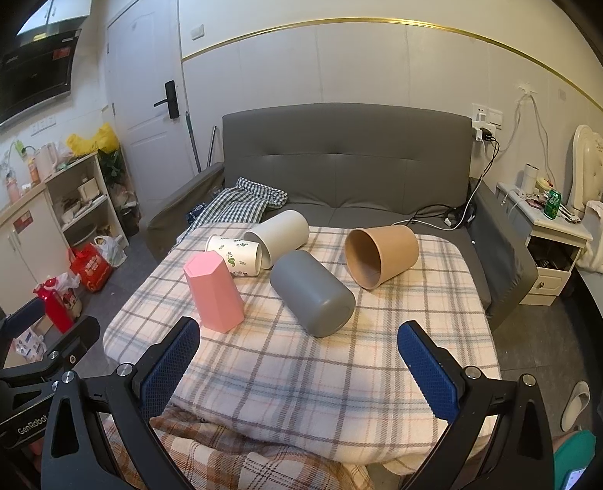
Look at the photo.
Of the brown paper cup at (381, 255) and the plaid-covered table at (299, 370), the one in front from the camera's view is the plaid-covered table.
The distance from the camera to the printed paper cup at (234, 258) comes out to 34.8 centimeters.
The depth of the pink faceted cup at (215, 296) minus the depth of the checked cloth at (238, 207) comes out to -66.4 centimeters.
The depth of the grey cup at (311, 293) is 26.1 centimeters.
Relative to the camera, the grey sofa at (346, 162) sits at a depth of 93.4 centimeters.
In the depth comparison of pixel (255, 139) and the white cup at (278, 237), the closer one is the white cup at (278, 237).
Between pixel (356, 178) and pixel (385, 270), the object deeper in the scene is pixel (356, 178).
